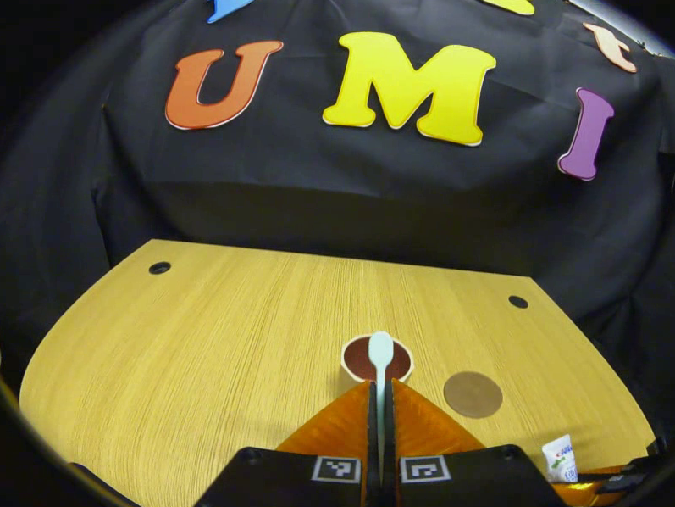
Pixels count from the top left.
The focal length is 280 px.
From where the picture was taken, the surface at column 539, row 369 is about 29.8 cm away.
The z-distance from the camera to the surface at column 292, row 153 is 52.8 cm.
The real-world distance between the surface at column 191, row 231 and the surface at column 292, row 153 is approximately 32.6 cm.
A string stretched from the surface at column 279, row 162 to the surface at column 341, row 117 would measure 16.6 cm.
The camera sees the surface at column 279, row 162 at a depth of 53.7 cm.
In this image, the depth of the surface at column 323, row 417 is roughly 9.8 cm.
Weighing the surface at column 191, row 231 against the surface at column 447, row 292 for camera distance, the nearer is the surface at column 447, row 292.
